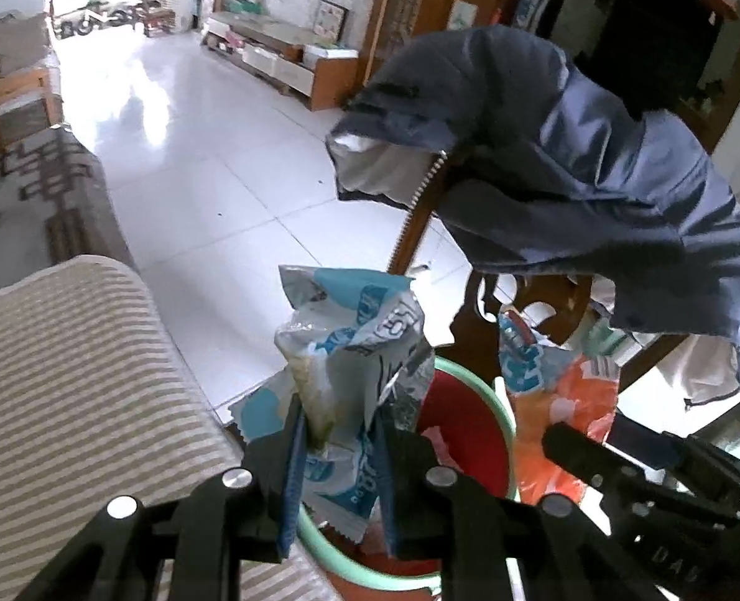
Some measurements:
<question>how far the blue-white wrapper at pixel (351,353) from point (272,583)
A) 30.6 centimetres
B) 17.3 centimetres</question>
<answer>B</answer>
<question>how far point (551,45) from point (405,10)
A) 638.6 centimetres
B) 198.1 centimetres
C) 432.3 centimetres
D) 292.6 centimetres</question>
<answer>B</answer>
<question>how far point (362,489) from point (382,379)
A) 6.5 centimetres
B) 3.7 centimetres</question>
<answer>B</answer>
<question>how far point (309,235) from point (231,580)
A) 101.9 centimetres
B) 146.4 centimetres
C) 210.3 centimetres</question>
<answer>B</answer>
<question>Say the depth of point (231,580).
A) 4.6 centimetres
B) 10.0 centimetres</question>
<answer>A</answer>
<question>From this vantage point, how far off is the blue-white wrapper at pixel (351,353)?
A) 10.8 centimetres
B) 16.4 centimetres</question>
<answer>A</answer>
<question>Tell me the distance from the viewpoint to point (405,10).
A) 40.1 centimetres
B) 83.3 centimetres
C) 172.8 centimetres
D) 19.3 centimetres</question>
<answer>C</answer>
